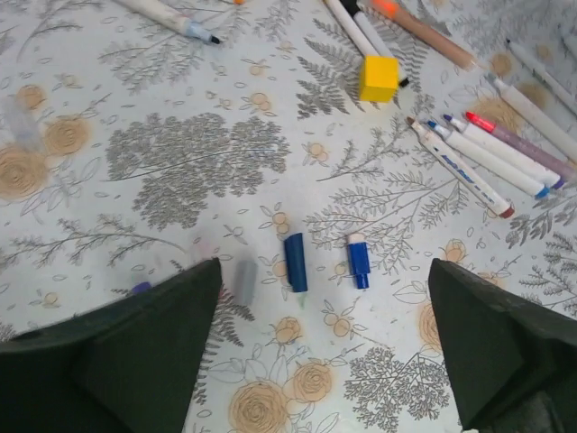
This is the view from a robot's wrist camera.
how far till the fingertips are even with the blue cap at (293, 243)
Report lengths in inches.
about 3.3 inches

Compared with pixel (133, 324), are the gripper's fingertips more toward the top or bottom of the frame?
top

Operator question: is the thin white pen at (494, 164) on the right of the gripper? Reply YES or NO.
YES

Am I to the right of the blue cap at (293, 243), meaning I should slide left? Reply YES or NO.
YES

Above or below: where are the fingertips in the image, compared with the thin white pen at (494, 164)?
below

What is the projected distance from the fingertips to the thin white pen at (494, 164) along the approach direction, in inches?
about 6.0 inches

